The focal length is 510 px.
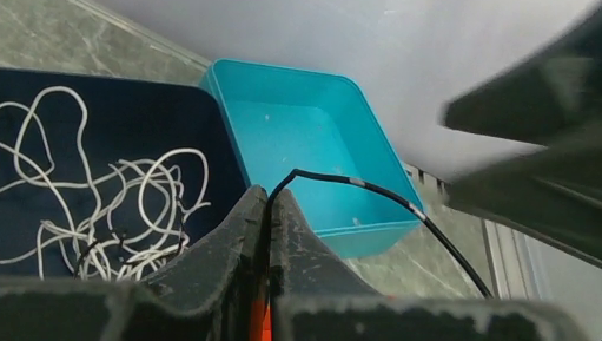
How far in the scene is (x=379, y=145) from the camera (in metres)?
0.517

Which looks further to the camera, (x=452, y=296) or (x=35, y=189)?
(x=452, y=296)

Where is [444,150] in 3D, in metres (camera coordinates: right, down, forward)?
(0.182, -0.026, 0.647)

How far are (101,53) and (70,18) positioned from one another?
47 mm

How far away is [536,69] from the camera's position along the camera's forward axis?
23.1cm

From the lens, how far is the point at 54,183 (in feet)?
1.164

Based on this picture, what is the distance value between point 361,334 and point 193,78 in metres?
0.490

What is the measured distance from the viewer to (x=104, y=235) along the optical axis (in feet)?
1.151

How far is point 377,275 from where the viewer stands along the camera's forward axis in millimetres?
480

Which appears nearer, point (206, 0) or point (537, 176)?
point (537, 176)

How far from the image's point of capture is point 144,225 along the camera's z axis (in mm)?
373

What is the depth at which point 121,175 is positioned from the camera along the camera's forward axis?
1.261 ft

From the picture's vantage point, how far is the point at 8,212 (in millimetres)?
326

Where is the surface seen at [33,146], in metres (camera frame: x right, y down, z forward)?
(-0.191, -0.017, 0.358)

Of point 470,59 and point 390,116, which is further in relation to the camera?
point 390,116

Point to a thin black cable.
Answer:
(384, 192)

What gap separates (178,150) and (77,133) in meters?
0.079

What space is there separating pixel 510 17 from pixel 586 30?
12.26 inches
